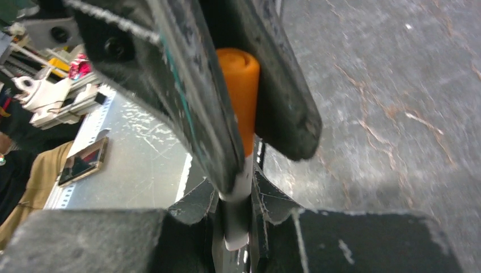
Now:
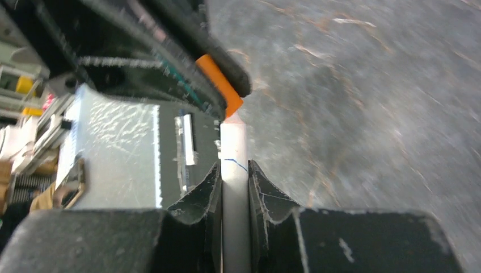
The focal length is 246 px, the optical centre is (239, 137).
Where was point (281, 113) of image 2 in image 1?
[326, 177]
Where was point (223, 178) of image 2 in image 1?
moved
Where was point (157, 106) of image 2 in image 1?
hidden
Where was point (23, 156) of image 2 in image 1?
[48, 112]
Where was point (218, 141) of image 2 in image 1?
hidden
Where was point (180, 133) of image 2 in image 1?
hidden
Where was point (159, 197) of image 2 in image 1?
hidden
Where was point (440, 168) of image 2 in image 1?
out of view
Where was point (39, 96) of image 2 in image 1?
[68, 52]
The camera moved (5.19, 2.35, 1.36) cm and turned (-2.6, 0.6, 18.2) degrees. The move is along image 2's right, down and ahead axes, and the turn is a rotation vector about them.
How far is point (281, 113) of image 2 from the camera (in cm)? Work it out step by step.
Same point in image 1: (326, 177)
Lens distortion: small
Without the rotation = (326, 177) rotated by (2.6, -0.6, -18.2) degrees = (329, 137)
Shift in x = 329 - 281 = 48 px
Pixels from centre = 329 - 239 = 90 px
Depth = (focal length * move right - pixels from centre * move ahead) / shift = (246 * 5.19 - 90 * 1.36) / 48 = (1276.74 - 122.4) / 48 = 1154.34 / 48 = 24.0 cm
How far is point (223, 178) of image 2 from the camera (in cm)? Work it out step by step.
Same point in image 1: it moved, so can't triangulate
Depth ~ 11.2 cm
